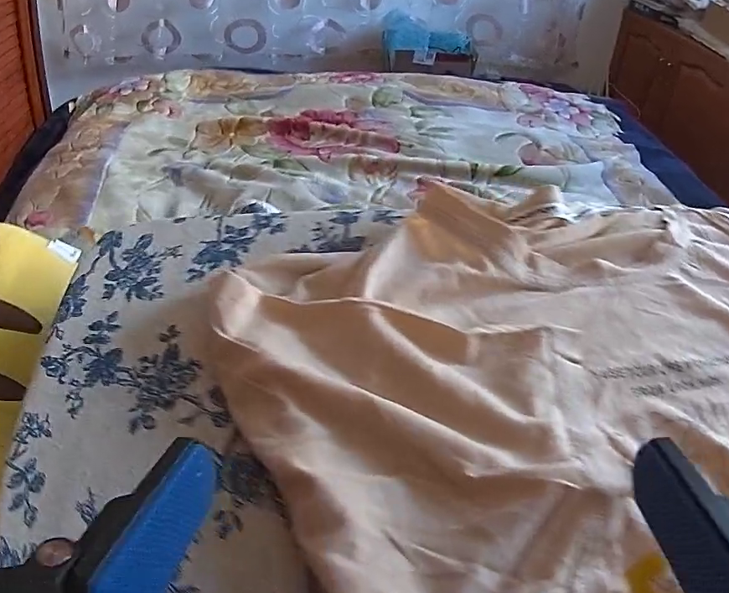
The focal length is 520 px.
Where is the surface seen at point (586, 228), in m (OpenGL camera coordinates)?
(0.139, 0.043, -0.303)

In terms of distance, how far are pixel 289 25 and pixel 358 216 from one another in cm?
172.8

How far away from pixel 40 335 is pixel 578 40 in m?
2.189

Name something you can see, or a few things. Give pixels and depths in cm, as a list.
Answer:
- beige T-shirt (516, 410): 19.8 cm
- floral quilt (349, 142): 98.9 cm

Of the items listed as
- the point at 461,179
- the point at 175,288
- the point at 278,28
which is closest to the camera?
the point at 175,288

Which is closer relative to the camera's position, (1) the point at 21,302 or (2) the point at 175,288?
(2) the point at 175,288

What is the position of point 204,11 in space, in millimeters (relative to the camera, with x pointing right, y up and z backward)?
(-609, 1036, -1633)

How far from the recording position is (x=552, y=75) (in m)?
1.947

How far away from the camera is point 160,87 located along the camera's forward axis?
1.090m

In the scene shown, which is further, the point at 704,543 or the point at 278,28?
the point at 278,28

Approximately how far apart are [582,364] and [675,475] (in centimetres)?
15.2

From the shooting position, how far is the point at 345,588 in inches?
5.63

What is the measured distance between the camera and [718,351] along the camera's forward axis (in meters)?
0.239

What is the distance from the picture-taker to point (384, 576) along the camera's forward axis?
0.498 ft

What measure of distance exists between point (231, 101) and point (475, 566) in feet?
3.700

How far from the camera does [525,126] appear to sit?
113.1cm

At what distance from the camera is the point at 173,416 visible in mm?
203

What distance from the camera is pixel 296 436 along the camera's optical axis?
0.603 feet
